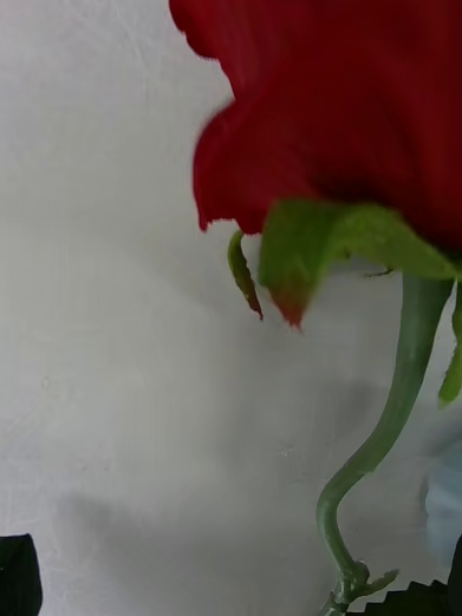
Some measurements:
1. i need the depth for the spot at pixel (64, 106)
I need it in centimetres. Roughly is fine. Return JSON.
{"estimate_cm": 9}
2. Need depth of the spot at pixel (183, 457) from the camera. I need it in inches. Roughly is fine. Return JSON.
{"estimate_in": 5}
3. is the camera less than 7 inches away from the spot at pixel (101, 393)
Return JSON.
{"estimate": true}
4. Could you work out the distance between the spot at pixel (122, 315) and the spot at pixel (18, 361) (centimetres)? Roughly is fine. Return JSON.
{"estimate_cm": 3}
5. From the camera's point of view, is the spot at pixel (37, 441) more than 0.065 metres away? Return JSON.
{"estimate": true}
